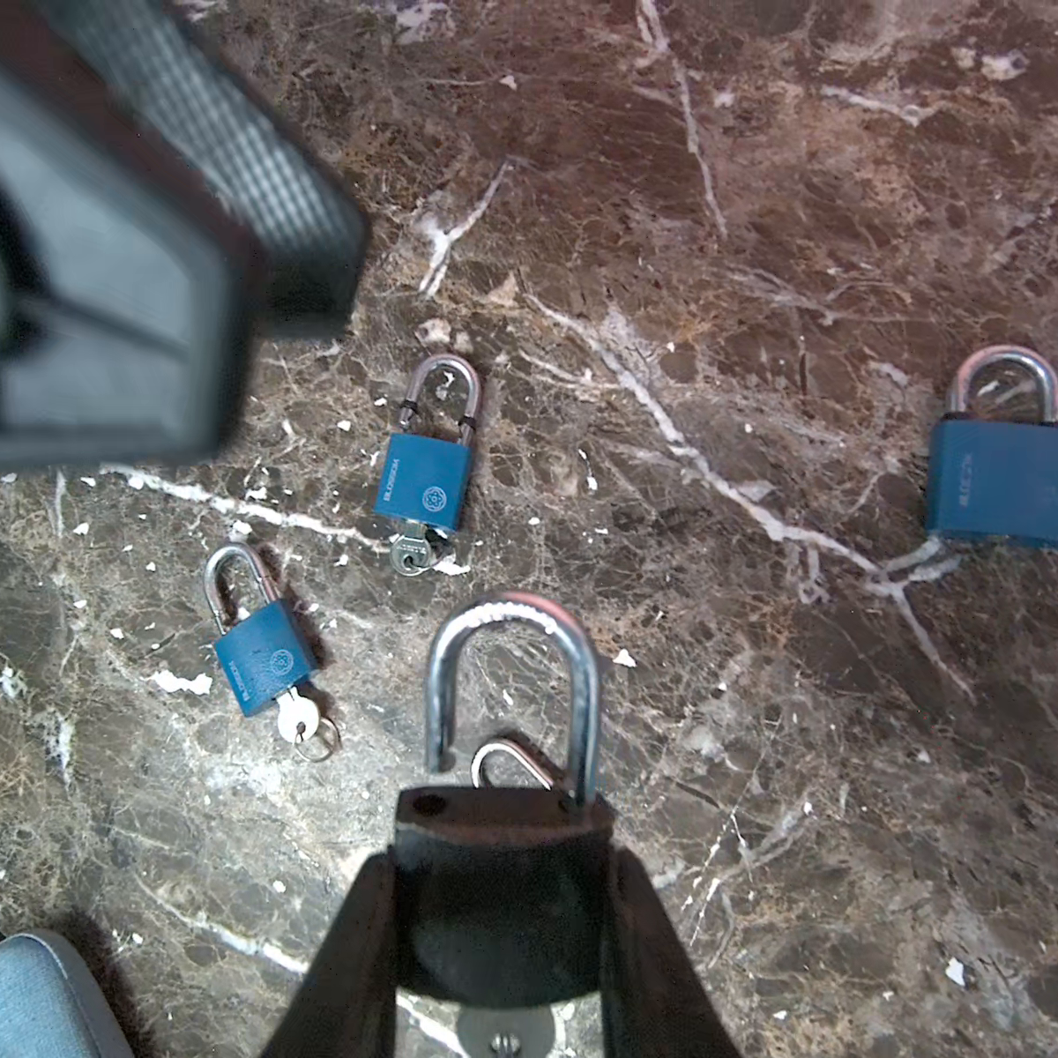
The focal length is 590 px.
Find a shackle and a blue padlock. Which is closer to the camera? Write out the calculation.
Shackle: at (1002, 354), depth: about 22.2 cm
Blue padlock: at (426, 465), depth: about 25.3 cm
Comparison: 22.2 < 25.3
Closer to the camera: shackle
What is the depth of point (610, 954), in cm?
7.5
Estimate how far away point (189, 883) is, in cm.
26.3
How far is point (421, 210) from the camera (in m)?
0.287
